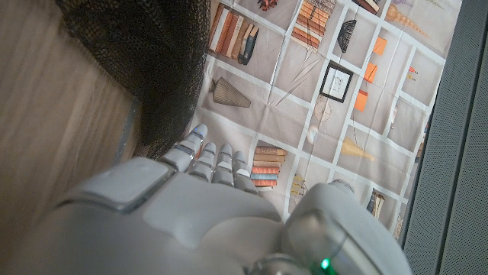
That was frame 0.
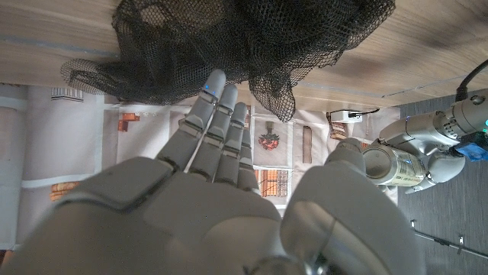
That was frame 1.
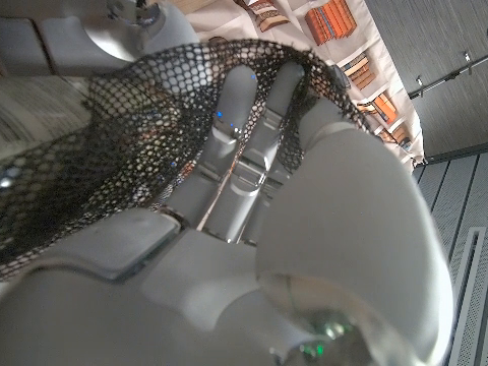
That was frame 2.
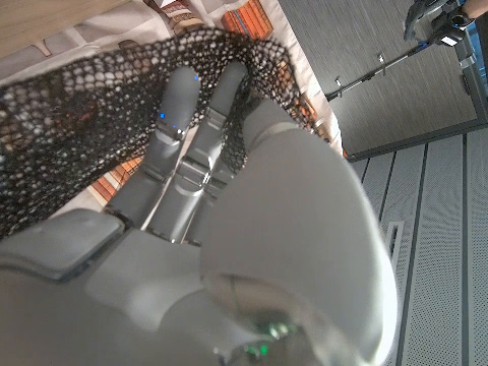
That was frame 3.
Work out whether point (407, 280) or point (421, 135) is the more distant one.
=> point (421, 135)
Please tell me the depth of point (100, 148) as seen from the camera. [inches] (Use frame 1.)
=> 20.9 in
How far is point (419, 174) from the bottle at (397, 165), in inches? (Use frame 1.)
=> 3.7 in
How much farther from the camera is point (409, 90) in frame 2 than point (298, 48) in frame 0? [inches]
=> 39.0 in
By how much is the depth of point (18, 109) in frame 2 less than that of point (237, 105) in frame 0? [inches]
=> 16.7 in
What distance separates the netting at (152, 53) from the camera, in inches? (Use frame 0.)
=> 6.8 in
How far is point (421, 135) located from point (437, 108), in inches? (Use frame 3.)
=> 7.8 in
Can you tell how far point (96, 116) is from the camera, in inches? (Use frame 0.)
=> 7.0 in
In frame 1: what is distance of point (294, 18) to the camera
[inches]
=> 5.5 in
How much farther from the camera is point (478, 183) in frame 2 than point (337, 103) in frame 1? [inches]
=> 24.3 in
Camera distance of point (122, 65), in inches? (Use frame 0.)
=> 6.5 in
